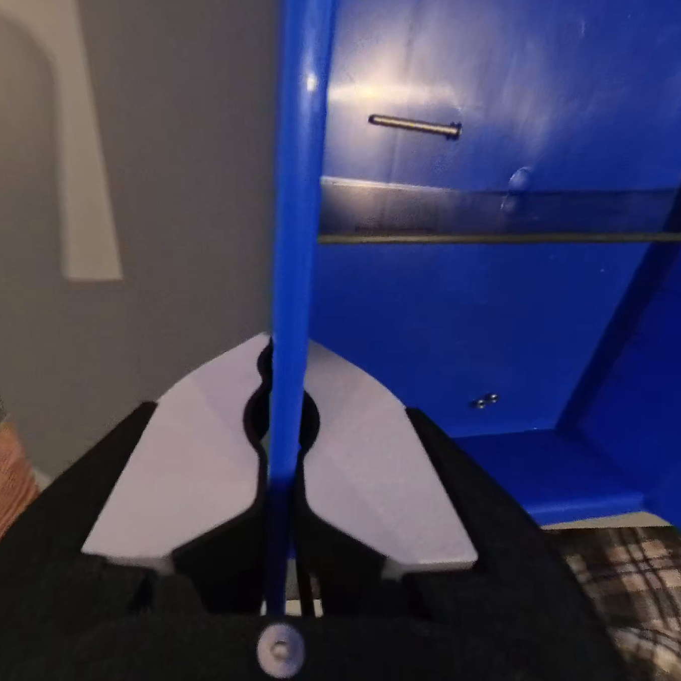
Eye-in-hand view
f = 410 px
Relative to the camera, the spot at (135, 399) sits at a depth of 7.6 inches.
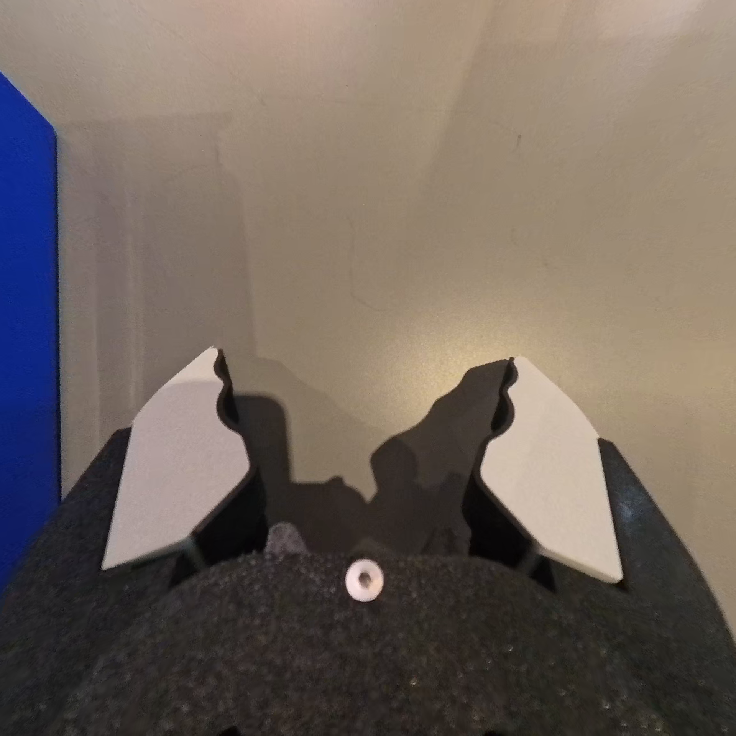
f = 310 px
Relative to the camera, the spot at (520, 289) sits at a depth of 5.6 inches.
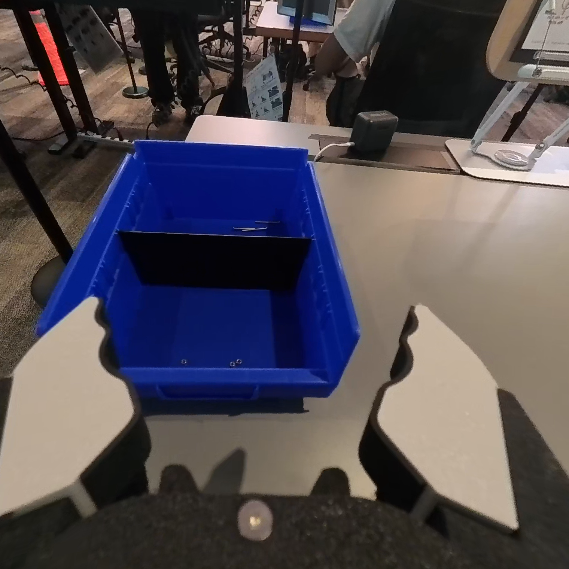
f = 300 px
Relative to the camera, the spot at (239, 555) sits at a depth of 1.6 inches.
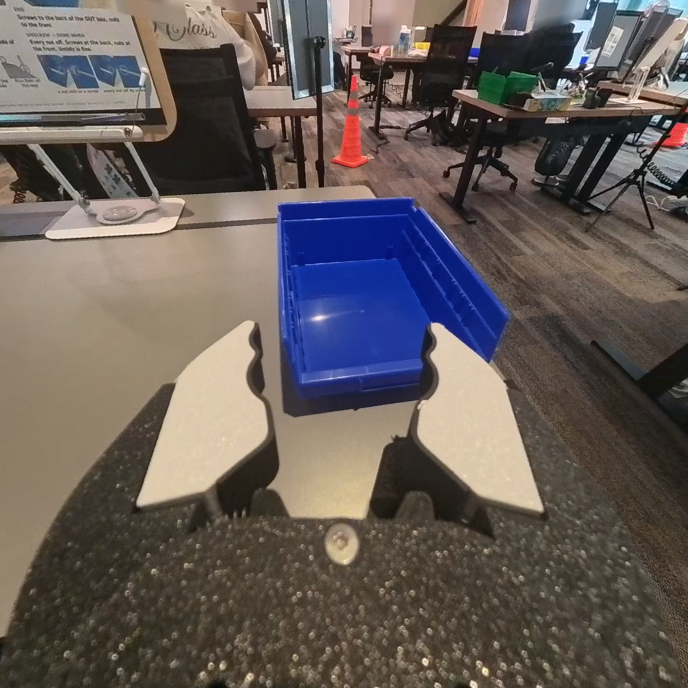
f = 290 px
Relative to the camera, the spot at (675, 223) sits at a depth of 92.6 inches.
